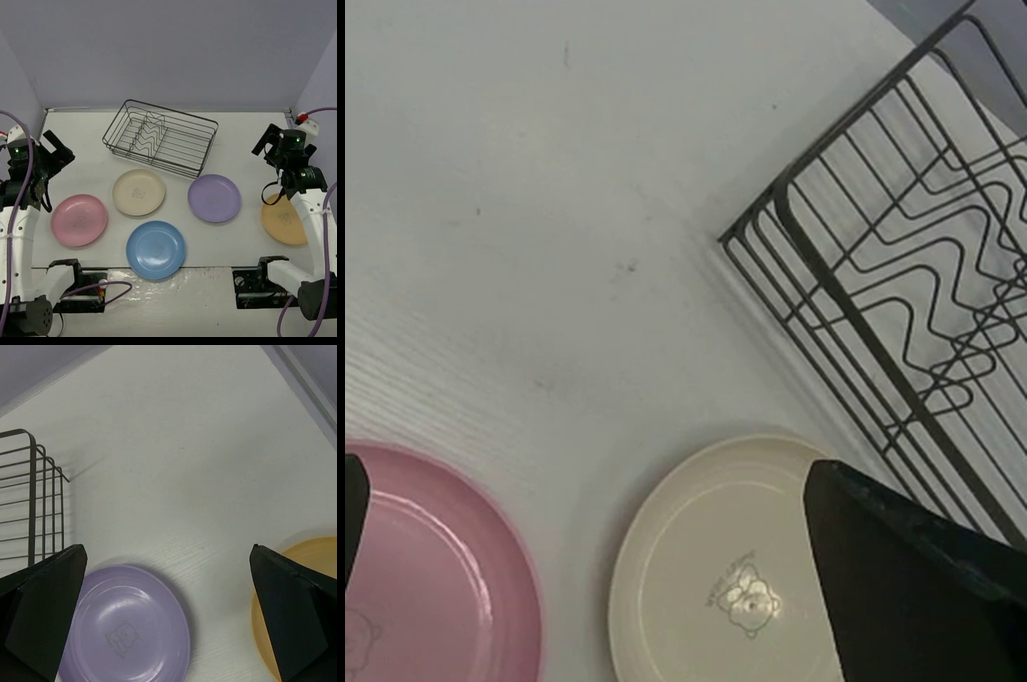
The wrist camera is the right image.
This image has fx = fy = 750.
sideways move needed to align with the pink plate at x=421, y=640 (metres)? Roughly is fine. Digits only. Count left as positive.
0.09
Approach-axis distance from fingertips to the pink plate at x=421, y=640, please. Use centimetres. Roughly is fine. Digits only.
6
